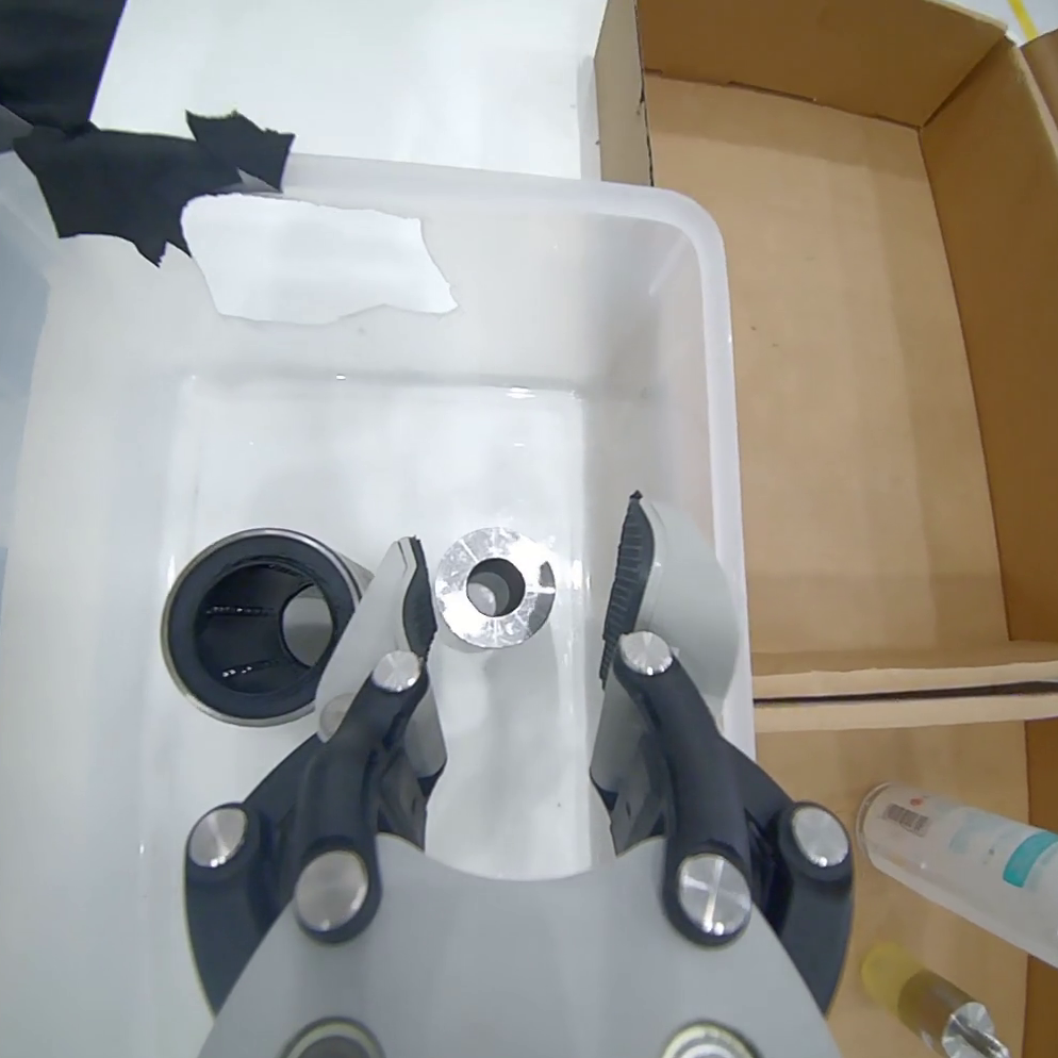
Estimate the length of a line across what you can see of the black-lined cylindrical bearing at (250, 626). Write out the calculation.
Actual span ≈ 5.1 cm
Edges: (210, 715), (294, 531)
Span in pixels = √((294 − 210)² + (715 − 531)²) = 202 px
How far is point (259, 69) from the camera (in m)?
0.23
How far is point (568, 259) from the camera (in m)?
0.15
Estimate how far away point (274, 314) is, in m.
0.17
